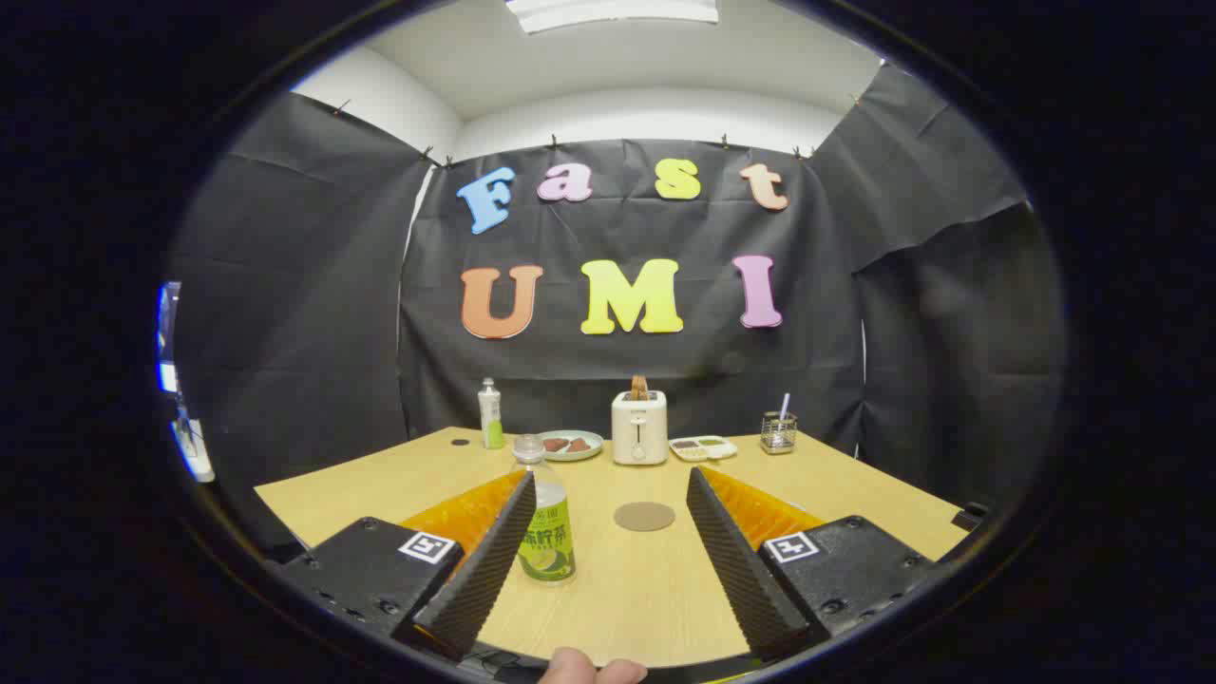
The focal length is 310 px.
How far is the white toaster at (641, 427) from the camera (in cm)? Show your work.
Real size ≈ 11.7 cm
Edges: (611, 429), (666, 427)
Size in pixels = √((666 - 611)² + (429 - 427)²) = 55 px
Distance = focal length · real size / size in pixels = 310 · 11.7 / 55 = 65.9 cm
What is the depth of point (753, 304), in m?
0.964
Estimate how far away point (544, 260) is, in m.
1.011
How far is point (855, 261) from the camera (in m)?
0.878
